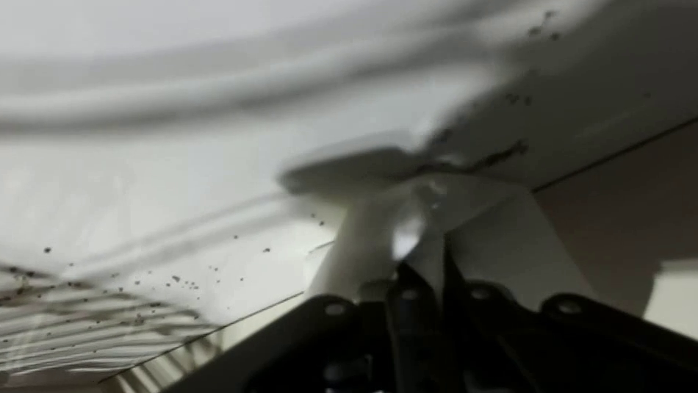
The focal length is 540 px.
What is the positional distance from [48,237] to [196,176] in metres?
0.04

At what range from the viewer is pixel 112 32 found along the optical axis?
73 millimetres

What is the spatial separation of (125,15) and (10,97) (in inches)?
0.96

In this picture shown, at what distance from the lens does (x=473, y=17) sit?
90mm

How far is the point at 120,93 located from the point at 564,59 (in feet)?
0.27

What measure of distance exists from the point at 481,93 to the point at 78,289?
0.12 metres

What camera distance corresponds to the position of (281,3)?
76 mm

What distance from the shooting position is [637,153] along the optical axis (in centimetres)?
16.2

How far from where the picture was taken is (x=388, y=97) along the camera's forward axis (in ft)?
0.34

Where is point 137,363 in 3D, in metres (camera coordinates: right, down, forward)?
(-0.097, 0.077, 0.241)

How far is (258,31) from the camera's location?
80 mm

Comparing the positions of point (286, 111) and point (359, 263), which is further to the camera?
point (359, 263)

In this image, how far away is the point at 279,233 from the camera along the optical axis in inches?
6.02

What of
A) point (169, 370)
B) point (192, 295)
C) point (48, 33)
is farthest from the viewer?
point (169, 370)

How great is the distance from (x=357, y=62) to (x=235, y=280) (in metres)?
0.11

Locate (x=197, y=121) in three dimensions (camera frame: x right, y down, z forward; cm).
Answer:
(-2.8, -1.4, 9.6)

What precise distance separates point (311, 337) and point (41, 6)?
0.07m

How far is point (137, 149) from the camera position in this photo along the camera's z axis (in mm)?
99

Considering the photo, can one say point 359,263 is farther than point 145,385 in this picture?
No

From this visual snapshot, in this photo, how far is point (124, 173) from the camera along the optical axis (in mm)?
106

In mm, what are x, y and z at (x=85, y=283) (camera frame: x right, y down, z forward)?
(-76, 25, 151)

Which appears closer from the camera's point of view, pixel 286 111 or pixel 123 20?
pixel 123 20

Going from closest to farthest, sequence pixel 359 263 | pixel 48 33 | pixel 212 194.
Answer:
pixel 48 33 < pixel 212 194 < pixel 359 263
